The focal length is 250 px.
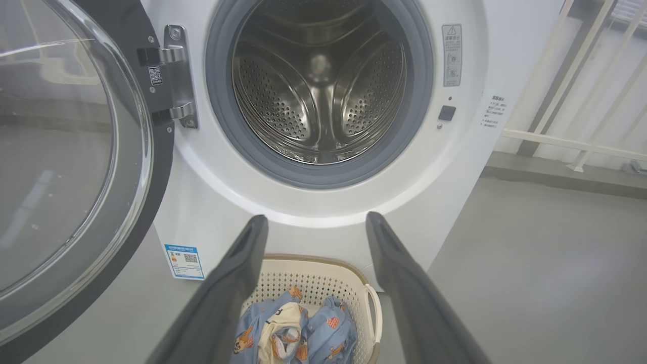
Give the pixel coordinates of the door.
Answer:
(76, 152)

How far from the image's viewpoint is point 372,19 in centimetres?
33.8

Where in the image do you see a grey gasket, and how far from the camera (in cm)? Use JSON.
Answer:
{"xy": [221, 101], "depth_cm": 37.0}

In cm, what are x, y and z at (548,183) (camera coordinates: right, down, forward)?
(117.0, 3.6, 126.1)

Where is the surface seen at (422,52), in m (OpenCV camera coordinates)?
(0.136, -0.168, 0.336)

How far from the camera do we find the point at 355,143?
1.439 ft

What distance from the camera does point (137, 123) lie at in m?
0.275

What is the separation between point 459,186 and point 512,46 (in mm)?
225

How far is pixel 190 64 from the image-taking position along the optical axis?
336 millimetres

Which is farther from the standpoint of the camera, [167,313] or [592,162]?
[592,162]

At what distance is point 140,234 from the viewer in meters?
0.330

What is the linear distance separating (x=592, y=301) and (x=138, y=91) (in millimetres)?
1130

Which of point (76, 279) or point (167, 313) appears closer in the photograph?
point (76, 279)

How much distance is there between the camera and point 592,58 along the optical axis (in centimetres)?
98.9

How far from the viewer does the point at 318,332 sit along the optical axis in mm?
438

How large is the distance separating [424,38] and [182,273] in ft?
2.097

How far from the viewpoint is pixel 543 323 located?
23.40 inches

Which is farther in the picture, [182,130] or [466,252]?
[466,252]

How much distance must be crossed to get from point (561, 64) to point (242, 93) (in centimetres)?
141.8
